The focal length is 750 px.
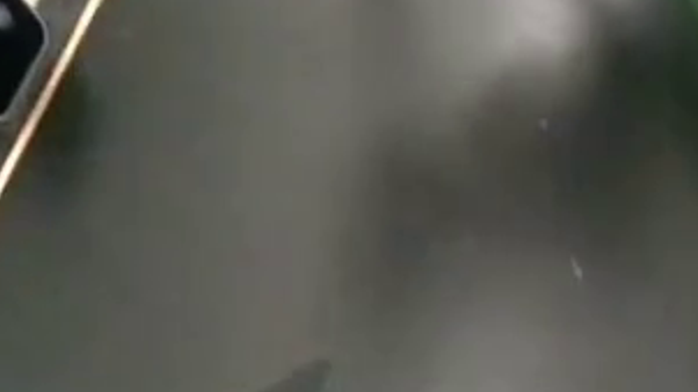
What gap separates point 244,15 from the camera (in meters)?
0.298

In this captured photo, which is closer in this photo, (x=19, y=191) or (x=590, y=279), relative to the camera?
(x=590, y=279)

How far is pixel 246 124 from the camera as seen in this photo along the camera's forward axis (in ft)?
0.883

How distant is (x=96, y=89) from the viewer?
0.288 metres

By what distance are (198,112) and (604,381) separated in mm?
164

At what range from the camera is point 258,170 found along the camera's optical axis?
10.16 inches

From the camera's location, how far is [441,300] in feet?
0.725

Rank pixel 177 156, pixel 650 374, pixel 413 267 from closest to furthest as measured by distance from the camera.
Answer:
pixel 650 374
pixel 413 267
pixel 177 156

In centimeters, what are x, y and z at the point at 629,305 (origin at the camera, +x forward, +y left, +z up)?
(21.0, -8.2, -3.2)

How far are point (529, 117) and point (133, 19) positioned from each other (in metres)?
0.155

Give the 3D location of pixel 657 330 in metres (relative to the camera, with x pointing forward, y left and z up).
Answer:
(0.204, -0.089, -0.038)

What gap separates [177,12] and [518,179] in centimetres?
14.8

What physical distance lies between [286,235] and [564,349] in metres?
0.093

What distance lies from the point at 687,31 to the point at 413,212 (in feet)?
0.400

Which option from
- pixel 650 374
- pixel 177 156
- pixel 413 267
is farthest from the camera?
pixel 177 156

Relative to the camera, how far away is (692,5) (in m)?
0.268

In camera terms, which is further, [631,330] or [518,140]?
[518,140]

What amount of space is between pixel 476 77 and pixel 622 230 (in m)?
0.077

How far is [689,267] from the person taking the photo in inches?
8.36

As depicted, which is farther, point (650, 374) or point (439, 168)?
point (439, 168)

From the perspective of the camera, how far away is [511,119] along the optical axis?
253 mm

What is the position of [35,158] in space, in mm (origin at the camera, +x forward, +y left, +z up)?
(275, 103, 11)

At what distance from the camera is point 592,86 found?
25.5cm
